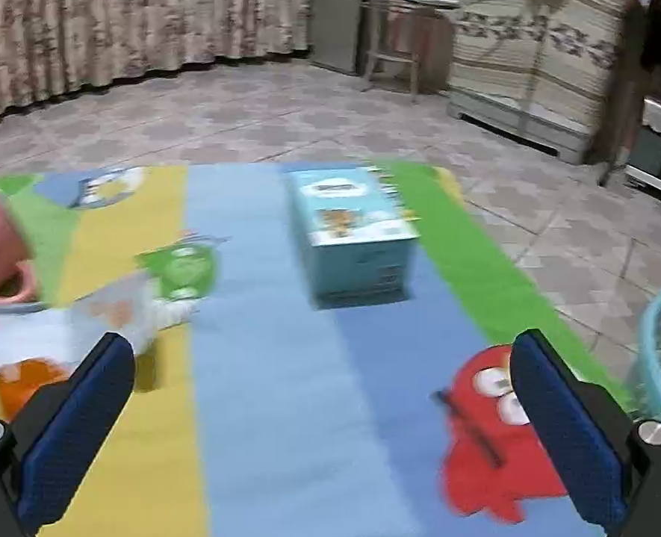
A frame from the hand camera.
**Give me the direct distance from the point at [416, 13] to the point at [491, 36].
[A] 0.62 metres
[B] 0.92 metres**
A

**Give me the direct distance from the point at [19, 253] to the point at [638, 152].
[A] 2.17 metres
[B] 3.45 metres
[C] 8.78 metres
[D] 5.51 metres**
A

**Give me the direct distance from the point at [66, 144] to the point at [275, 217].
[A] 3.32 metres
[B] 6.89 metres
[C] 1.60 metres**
C

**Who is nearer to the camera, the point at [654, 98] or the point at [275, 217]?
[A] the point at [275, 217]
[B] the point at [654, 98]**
A

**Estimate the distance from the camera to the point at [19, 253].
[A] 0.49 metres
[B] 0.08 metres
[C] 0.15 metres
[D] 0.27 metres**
D

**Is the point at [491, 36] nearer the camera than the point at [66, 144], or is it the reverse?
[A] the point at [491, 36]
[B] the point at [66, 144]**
B

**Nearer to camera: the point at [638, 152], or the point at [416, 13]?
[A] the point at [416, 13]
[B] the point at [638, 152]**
B

